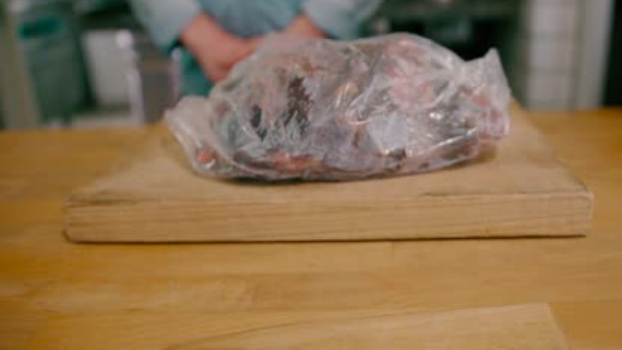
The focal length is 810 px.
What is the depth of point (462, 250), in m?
0.72
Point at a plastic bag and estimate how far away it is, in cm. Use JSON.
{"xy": [346, 111], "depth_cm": 78.1}
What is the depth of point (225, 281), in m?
0.69
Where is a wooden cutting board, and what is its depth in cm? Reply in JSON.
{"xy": [334, 205], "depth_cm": 73.4}
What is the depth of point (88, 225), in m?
0.75
